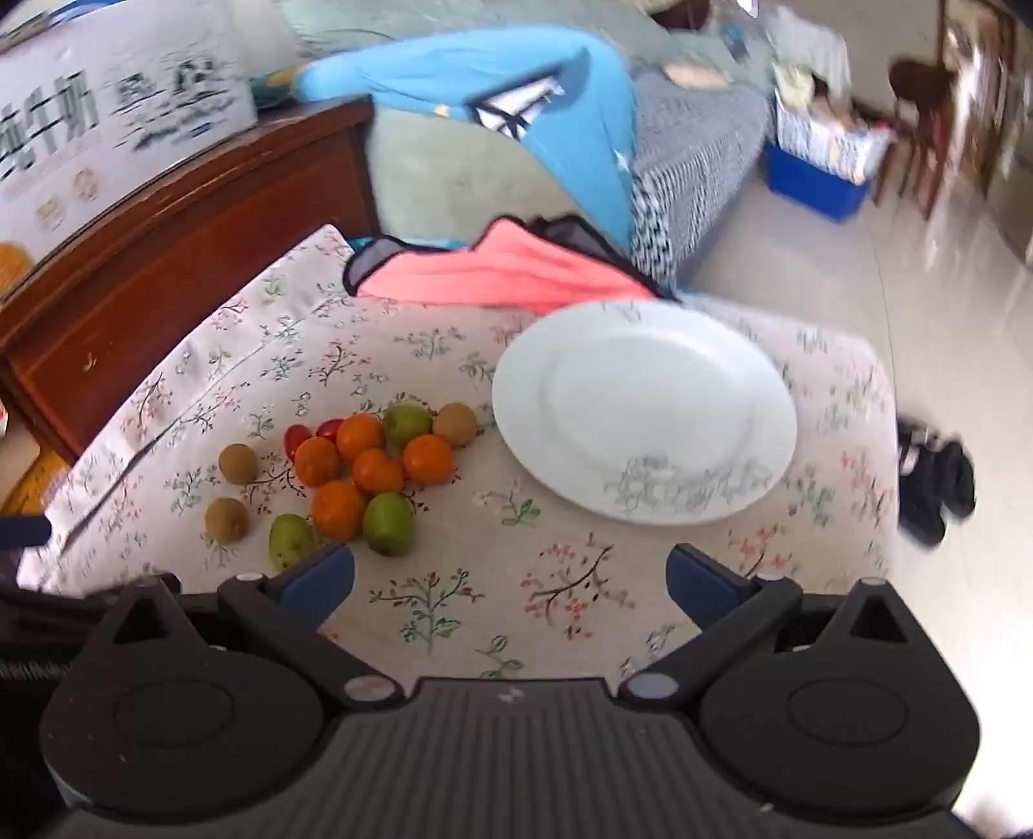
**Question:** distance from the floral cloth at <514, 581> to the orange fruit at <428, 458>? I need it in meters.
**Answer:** 0.084 meters

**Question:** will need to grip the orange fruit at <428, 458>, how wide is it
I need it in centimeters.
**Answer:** 2.9 centimeters

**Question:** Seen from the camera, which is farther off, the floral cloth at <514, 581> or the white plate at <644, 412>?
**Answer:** the white plate

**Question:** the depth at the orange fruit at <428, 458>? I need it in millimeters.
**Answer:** 268 millimeters

